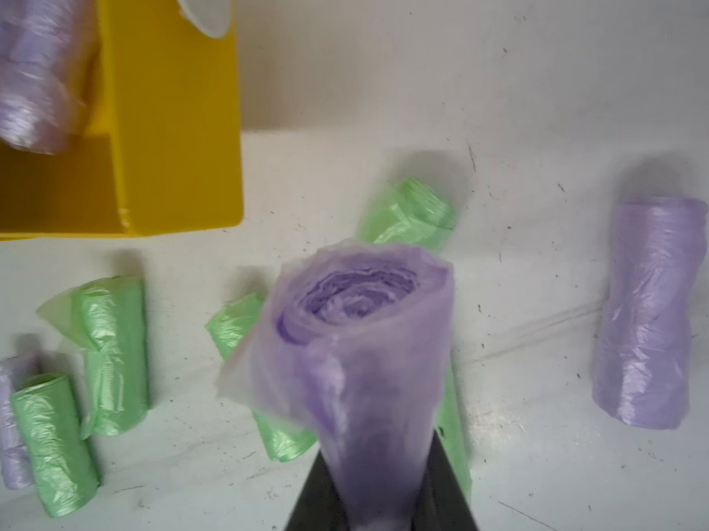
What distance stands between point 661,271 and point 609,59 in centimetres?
11.0

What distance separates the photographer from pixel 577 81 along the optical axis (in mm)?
189

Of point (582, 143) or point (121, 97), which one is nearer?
point (121, 97)

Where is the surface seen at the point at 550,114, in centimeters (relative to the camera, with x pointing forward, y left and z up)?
(19.5, -11.1, 8.0)

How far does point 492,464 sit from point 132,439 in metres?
0.290

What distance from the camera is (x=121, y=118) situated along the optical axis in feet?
0.394

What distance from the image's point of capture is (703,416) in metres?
0.191

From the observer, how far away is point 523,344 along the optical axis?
0.712 feet

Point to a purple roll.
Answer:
(357, 332)

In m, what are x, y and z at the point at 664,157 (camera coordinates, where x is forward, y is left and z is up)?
(0.180, -0.165, 0.054)

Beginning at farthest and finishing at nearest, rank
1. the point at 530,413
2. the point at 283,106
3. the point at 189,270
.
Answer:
the point at 189,270 → the point at 283,106 → the point at 530,413

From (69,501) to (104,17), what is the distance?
1.199ft

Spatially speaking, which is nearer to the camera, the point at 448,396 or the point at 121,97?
the point at 121,97

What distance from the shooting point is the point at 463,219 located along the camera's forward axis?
21.9cm

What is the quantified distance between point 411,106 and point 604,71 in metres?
0.107

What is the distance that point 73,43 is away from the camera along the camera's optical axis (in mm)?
175

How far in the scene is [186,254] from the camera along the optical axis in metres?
0.291

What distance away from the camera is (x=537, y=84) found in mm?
196
